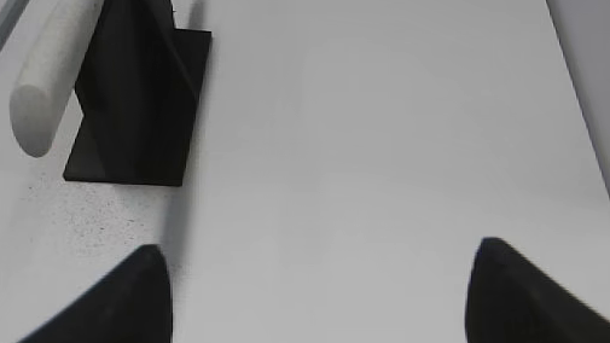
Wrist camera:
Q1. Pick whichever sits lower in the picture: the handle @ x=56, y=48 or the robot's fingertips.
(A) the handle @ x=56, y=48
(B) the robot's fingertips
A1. (B) the robot's fingertips

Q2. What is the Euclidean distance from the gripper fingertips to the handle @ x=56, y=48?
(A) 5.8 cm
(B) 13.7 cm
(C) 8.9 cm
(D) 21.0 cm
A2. (D) 21.0 cm

